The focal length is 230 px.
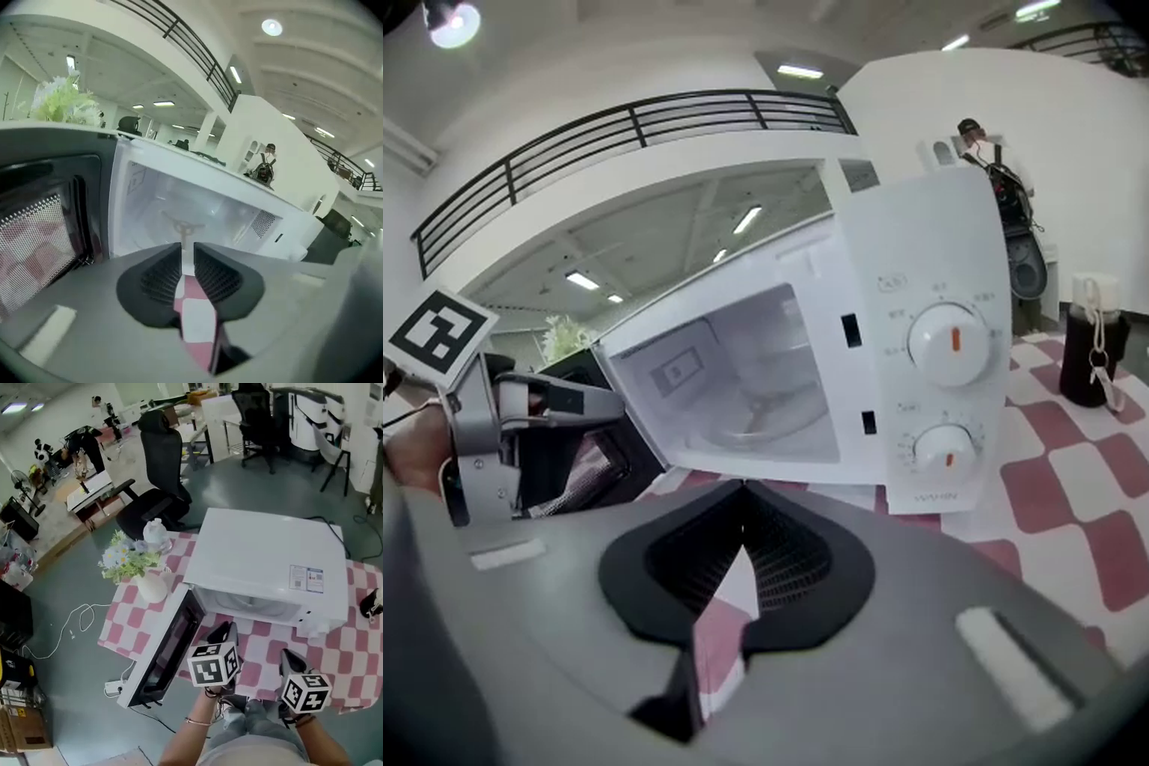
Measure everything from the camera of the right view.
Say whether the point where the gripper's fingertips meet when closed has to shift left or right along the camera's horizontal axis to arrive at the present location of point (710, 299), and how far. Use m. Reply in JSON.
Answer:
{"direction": "left", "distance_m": 0.031}

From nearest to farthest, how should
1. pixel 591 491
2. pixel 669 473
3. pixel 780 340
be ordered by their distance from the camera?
pixel 591 491 → pixel 669 473 → pixel 780 340

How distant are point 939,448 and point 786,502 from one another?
0.326 ft

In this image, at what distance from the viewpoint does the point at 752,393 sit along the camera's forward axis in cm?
44.3

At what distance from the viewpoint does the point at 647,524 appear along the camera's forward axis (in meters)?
0.06

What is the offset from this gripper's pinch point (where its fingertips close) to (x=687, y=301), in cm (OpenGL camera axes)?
(-5.3, 12.2, -7.3)

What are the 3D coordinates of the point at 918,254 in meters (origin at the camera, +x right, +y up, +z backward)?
(0.072, 0.059, -0.086)

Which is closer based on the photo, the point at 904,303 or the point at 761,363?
the point at 904,303

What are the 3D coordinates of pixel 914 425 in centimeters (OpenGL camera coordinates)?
(9.5, -2.7, -12.9)

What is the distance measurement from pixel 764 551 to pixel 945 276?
15.2 cm

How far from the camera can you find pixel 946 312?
0.283 ft

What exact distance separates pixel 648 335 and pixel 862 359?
20.8 cm

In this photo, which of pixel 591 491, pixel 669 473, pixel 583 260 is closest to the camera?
pixel 591 491

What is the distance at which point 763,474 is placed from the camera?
0.27 metres

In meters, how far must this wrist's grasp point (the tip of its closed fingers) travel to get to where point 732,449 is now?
0.20

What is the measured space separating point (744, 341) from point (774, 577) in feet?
1.48

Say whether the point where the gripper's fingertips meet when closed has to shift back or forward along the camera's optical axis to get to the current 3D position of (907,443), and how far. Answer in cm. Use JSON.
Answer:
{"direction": "forward", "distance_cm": 3.0}

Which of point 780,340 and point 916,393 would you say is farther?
point 780,340

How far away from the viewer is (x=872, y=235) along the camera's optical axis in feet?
0.29

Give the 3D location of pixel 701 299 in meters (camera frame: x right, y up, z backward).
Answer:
(-0.052, 0.069, -0.175)

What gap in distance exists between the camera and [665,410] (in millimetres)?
389

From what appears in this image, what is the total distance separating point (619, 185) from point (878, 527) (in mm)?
2754

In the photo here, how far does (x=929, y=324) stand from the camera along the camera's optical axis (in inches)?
3.57

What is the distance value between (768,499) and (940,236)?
5.53 inches

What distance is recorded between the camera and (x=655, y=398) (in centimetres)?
37.5

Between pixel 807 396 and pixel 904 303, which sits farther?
pixel 807 396

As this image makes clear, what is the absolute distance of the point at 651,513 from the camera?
70 millimetres
